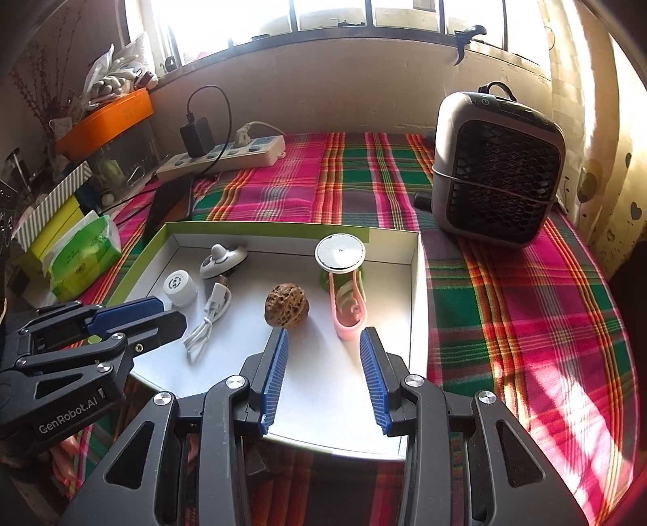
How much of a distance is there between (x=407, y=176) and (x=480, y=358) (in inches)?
9.43

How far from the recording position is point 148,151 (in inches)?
17.55

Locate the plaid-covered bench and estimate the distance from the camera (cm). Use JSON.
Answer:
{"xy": [526, 324], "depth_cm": 14.5}

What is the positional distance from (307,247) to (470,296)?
0.453 feet

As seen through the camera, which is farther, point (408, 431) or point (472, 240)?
point (472, 240)

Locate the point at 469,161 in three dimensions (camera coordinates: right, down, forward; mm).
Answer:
(112, -83, 151)

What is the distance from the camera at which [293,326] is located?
161mm

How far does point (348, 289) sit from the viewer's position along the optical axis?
0.16m

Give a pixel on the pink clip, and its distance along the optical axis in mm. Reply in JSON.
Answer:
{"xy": [347, 308], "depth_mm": 155}

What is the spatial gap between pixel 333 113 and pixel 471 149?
0.36 metres

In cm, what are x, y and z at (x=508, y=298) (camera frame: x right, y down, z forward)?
(15.4, 2.2, 16.2)

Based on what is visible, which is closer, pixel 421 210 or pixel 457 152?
pixel 457 152

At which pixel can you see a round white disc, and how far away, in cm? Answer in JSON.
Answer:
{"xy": [340, 253], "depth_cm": 16.6}

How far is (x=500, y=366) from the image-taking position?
0.13 meters

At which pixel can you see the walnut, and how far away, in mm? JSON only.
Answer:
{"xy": [287, 306], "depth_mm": 153}

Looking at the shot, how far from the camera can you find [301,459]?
112mm

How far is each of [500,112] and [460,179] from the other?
0.07 metres

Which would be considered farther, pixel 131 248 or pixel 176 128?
pixel 176 128

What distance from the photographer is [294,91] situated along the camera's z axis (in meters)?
0.39

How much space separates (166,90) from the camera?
37.8cm

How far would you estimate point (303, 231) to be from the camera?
19.2 cm

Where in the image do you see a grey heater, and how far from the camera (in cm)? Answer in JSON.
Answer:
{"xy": [497, 182], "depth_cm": 15.0}
